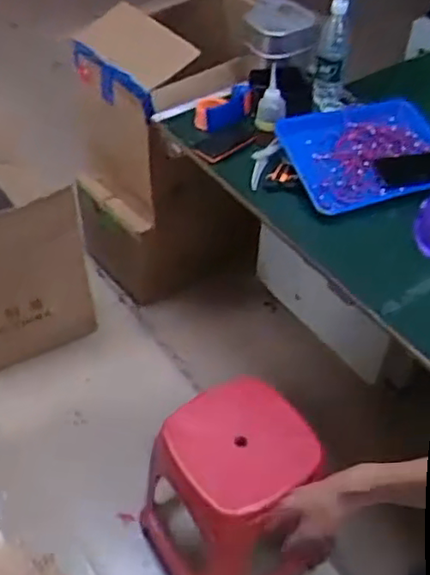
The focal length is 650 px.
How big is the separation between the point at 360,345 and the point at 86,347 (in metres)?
0.75

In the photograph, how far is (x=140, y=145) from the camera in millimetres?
1697

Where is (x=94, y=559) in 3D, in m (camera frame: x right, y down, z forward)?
(-0.272, 0.616, 1.448)

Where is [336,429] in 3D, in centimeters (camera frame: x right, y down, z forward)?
(29.3, 34.4, 158.4)

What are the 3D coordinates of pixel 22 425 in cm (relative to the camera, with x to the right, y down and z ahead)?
(-48.7, 35.0, 162.7)

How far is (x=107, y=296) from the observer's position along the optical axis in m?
1.89

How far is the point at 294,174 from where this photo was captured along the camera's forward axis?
50.38 inches

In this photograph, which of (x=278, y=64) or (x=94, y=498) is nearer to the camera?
(x=278, y=64)

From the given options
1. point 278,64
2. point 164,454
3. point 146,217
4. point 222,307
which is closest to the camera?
point 164,454

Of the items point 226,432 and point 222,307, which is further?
point 222,307

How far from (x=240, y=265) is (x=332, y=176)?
32.06 inches

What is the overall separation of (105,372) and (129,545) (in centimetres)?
46.0

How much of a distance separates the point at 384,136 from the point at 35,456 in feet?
3.59

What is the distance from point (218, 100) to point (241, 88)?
0.06 metres

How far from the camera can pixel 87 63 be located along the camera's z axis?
1.59 meters

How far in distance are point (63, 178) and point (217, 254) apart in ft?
1.65

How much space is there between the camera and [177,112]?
1.47 m

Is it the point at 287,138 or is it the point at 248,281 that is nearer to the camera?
the point at 287,138

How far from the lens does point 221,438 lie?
1221mm

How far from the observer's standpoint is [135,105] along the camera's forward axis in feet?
5.14

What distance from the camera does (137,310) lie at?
1.88m

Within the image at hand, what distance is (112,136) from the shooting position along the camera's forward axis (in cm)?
168.2

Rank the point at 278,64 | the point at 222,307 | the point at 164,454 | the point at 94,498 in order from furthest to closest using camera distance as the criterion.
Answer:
1. the point at 222,307
2. the point at 94,498
3. the point at 278,64
4. the point at 164,454
